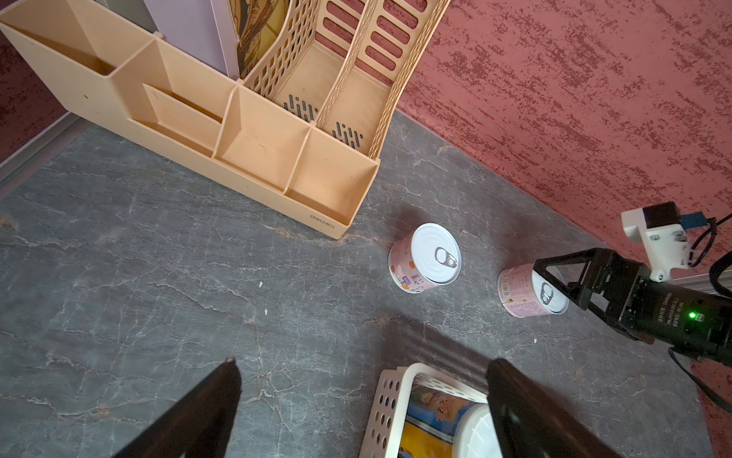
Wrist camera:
[INFO] the white-lidded tin at [425, 260] fingertip range (inches): 9.1
[INFO] the tan slotted file organizer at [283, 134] gripper-relative location (inches): left 3.5, then up 1.7, then forward 9.5
